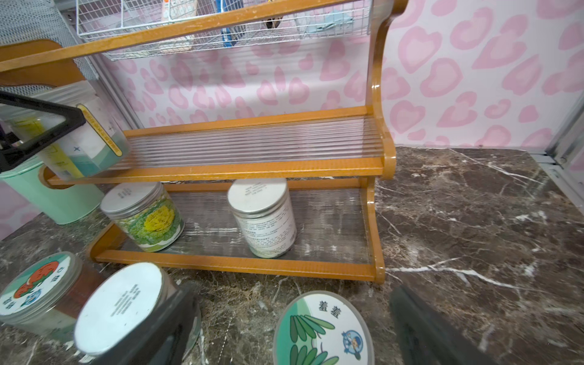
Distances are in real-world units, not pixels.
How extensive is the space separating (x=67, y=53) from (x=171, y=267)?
305 mm

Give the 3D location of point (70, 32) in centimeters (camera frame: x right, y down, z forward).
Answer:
(-56.4, -36.2, 52.3)

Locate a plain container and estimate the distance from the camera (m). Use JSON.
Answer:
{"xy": [120, 306], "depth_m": 0.215}

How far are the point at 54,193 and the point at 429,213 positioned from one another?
0.766 meters

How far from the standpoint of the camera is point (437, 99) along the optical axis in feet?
1.484

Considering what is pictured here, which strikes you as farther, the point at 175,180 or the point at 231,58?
the point at 231,58

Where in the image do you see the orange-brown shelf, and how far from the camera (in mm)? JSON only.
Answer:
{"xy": [252, 171], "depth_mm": 244}

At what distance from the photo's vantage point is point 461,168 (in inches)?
16.39

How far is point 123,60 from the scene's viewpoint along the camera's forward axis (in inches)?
24.41

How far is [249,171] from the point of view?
0.245 metres

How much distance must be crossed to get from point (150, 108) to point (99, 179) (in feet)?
1.675

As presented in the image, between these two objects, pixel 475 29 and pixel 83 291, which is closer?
pixel 83 291

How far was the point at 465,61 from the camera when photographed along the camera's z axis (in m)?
0.402

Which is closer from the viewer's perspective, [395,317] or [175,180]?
[395,317]

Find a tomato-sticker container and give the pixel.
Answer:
(34, 287)

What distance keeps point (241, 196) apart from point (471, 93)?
1.674 feet

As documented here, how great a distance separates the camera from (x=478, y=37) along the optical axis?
1.234ft

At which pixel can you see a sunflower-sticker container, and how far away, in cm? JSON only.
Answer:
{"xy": [78, 142], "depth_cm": 22.1}

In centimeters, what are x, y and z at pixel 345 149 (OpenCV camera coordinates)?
(6.9, -3.9, 25.2)

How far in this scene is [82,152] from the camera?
0.745 feet

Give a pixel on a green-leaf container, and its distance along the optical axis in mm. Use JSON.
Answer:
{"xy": [322, 332], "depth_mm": 181}

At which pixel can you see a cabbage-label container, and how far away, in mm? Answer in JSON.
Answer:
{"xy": [145, 215], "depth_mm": 322}

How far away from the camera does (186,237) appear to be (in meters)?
0.393
